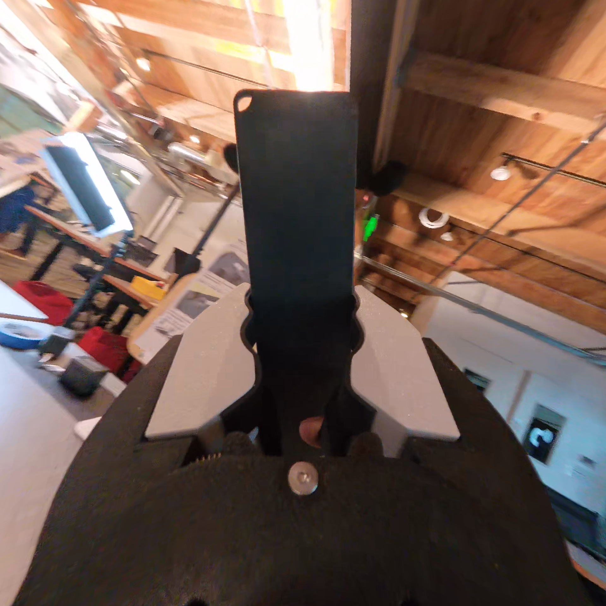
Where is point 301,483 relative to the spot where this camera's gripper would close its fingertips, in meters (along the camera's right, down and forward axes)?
(0.000, 0.045, -0.092)

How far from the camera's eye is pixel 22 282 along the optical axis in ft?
7.032

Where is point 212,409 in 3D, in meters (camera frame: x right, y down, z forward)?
(-0.024, 0.028, 0.067)

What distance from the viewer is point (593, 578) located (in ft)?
4.043

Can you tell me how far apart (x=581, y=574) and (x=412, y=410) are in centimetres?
240.3

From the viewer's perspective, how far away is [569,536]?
6.145ft

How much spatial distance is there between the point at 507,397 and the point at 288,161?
5.369 metres

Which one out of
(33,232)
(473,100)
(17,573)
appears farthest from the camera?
(33,232)

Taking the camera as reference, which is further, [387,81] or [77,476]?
[387,81]

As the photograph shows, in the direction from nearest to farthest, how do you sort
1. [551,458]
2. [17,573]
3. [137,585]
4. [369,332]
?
1. [137,585]
2. [369,332]
3. [17,573]
4. [551,458]

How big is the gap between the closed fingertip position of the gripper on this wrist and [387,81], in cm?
246.0

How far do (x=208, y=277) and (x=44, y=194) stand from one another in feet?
14.142

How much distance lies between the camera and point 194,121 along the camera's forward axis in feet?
12.594

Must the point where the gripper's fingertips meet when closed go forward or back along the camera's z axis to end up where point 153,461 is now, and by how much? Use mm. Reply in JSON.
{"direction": "back", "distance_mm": 89}

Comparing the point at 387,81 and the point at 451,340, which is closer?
the point at 387,81

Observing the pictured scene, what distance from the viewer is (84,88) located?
362.1cm

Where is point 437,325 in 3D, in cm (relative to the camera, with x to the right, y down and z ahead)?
(236.3, 40.2, 446.3)

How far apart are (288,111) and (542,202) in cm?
364.4

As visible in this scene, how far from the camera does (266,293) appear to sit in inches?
4.43

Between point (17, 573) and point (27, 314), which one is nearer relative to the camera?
point (17, 573)

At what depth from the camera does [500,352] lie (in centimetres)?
420.8

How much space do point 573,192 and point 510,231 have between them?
1.741ft

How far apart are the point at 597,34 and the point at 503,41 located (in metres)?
0.479

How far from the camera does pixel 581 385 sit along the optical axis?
154.78 inches

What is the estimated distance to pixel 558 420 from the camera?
3.886 metres

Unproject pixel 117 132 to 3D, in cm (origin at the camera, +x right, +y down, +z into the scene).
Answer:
(-320.3, -294.2, 438.4)

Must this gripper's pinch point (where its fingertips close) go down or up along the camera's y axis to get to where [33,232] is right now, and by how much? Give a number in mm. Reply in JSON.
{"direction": "up", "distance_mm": 905}
